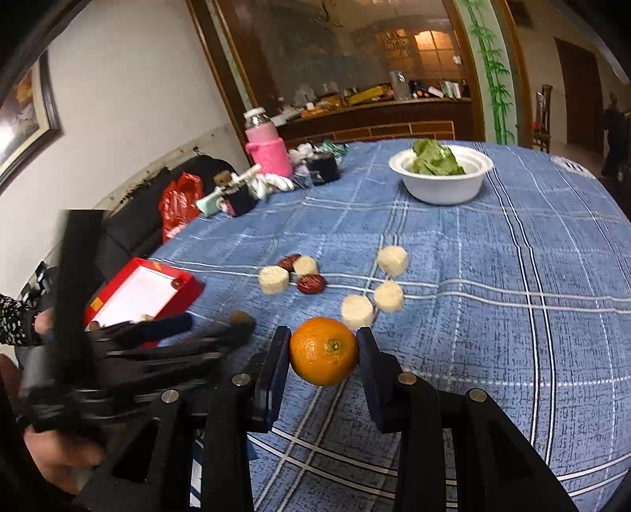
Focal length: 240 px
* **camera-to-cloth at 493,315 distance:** 157 mm
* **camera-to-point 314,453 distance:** 124 mm
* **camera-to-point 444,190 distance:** 260 mm
